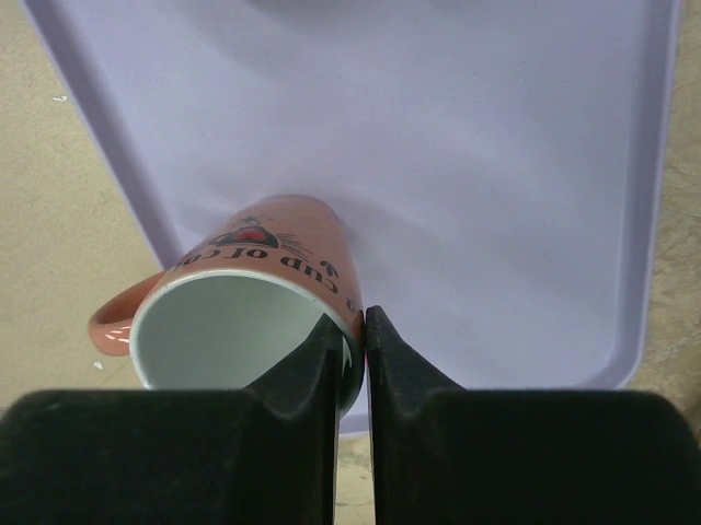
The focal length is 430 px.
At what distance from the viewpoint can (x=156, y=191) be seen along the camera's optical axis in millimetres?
195

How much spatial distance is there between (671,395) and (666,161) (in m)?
0.145

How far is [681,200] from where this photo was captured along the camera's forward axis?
0.620 ft

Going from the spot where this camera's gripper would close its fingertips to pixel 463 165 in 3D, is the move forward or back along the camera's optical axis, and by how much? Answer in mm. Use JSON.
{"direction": "forward", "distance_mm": 34}

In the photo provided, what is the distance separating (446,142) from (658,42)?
82 mm

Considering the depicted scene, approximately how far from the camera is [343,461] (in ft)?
0.949

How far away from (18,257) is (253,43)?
168 mm

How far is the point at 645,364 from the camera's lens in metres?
0.236

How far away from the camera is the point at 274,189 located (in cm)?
19.3

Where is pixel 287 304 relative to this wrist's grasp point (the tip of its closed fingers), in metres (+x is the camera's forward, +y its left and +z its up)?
(0.027, 0.028, 0.001)

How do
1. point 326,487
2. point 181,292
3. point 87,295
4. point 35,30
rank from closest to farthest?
point 326,487, point 181,292, point 35,30, point 87,295

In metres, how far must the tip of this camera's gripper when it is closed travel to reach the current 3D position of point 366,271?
0.064

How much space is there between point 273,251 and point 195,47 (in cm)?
10.0

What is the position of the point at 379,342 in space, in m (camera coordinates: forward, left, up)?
(0.106, -0.005, -0.018)

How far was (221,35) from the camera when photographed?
162mm

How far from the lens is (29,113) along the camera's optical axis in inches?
7.18

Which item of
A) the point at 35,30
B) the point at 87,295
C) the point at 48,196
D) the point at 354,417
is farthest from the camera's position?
the point at 354,417

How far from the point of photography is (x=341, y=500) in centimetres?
31.1

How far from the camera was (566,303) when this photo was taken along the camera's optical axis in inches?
8.50

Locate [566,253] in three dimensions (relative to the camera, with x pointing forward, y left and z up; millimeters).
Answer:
(202, -99, 7)

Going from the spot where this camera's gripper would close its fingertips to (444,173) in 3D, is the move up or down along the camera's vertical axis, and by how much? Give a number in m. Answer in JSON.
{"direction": "up", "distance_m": 0.057}

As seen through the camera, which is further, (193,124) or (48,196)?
(48,196)

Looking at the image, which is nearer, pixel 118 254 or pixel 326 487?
pixel 326 487

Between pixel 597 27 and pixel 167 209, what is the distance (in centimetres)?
19.2

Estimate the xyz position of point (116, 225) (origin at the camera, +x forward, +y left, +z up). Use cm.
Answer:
(20.8, 11.7, 2.1)

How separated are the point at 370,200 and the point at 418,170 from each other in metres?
0.025
